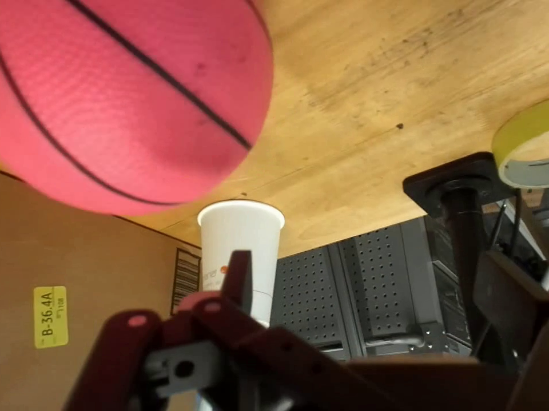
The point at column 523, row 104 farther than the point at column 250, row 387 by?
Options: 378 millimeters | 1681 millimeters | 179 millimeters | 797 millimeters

179 millimeters

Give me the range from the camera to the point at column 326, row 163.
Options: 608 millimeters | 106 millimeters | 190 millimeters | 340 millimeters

340 millimeters

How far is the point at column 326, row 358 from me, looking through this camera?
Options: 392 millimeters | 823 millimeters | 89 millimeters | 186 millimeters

89 millimeters

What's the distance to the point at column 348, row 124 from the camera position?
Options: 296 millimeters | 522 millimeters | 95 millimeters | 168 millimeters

296 millimeters

